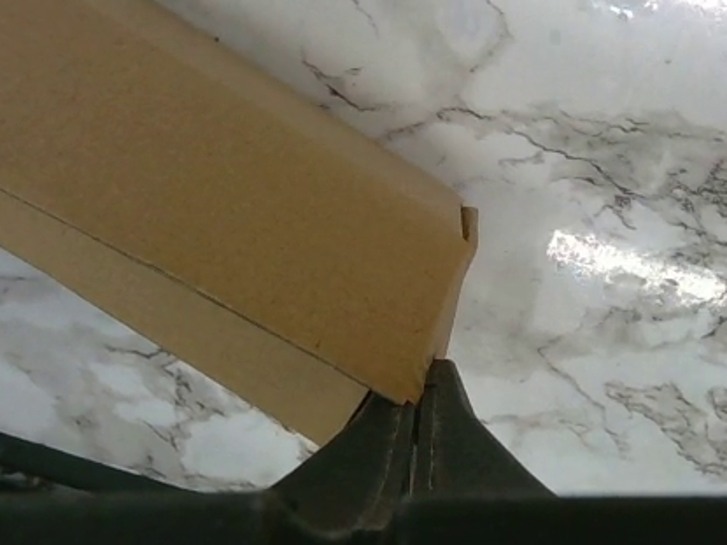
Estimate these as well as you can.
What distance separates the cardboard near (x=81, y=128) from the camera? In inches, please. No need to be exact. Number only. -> 6
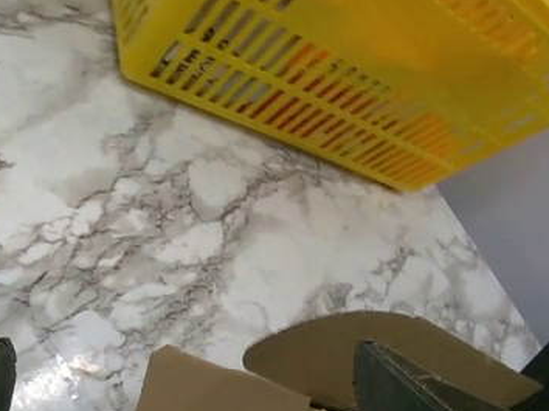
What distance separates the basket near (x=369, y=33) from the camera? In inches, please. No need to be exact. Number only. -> 17
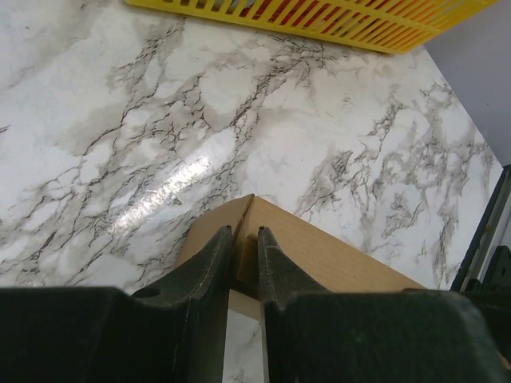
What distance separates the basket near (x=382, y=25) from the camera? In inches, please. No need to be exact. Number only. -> 14
